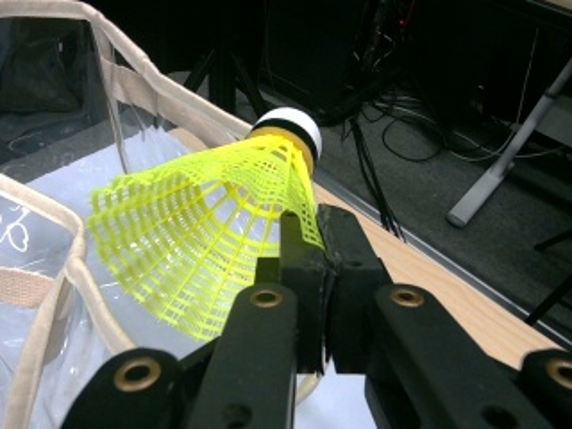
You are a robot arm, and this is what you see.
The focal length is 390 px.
Who is nearer to the camera, the spot at [556, 108] or the spot at [294, 97]?
1. the spot at [294, 97]
2. the spot at [556, 108]
2
I'd like the distance from the camera to the spot at [311, 108].
1. 2.6 m
2. 1.7 m
3. 1.1 m
4. 3.9 m
2
depth of the spot at [70, 158]
1. 0.2 m
2. 0.1 m
3. 0.4 m
3
For this image, determine the depth of the spot at [49, 104].
1. 0.3 m
2. 0.2 m
3. 0.1 m
1
I need to know if the spot at [415, 222] is closer than 2 m to the camera.
1. Yes
2. No
1
The spot at [311, 83] closer than 3.6 m to the lens?
1. No
2. Yes
2
Using depth, how far is the spot at [70, 158] from the spot at [556, 108]?
1. 2.8 m
2. 1.5 m
3. 5.4 m
4. 0.8 m
2
